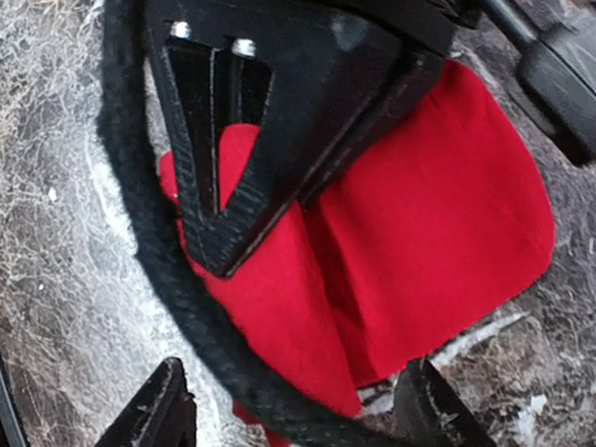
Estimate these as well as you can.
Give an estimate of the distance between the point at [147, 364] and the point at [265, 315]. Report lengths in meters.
roughly 0.054 meters
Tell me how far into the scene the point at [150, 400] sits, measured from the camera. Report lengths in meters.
roughly 0.063 meters
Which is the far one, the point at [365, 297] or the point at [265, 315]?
the point at [365, 297]
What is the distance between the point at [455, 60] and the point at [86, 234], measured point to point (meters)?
roughly 0.145 meters
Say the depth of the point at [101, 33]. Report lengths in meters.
roughly 0.158 meters
